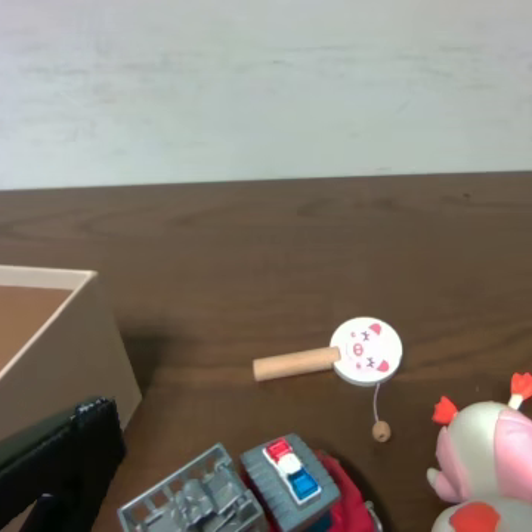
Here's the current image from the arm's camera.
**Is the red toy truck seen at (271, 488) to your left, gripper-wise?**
yes

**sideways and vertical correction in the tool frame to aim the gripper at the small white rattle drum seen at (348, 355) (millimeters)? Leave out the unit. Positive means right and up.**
(4, -121)

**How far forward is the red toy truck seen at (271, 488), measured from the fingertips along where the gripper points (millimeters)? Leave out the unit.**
63

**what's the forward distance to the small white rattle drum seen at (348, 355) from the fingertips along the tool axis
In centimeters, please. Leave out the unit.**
20.0

